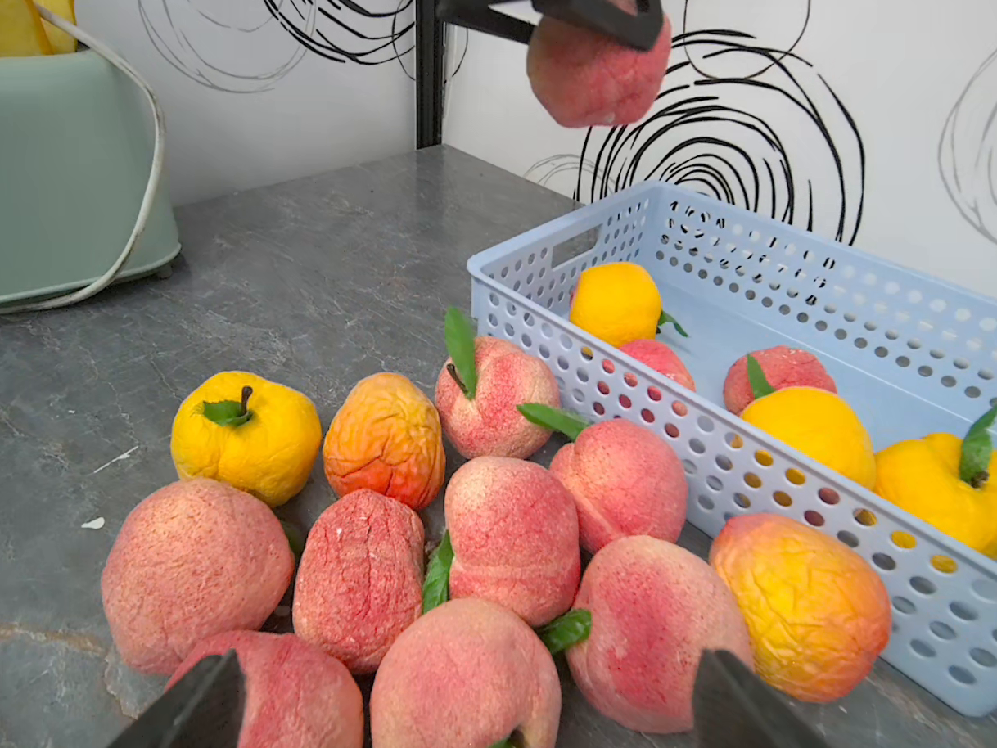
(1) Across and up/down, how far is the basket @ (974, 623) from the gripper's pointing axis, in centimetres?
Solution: 20.5 right, 10.0 down
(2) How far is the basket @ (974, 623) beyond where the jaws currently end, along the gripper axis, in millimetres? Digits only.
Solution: 95
